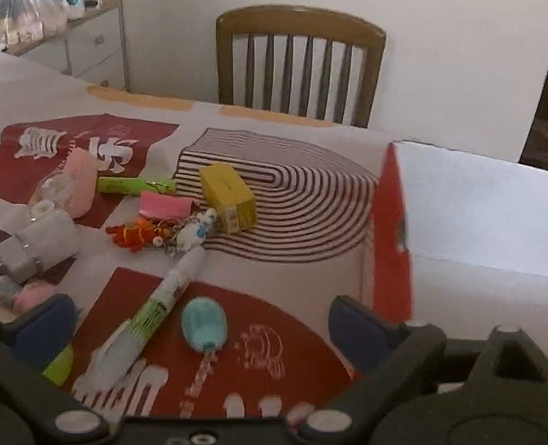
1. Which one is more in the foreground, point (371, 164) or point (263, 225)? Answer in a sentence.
Point (263, 225) is closer.
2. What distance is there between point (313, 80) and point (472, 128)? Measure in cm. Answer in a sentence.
My estimate is 51.6 centimeters.
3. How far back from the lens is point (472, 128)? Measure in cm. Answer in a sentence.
I'd estimate 118.6 centimeters.
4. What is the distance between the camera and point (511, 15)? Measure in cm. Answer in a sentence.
The camera is 94.6 centimeters from point (511, 15).
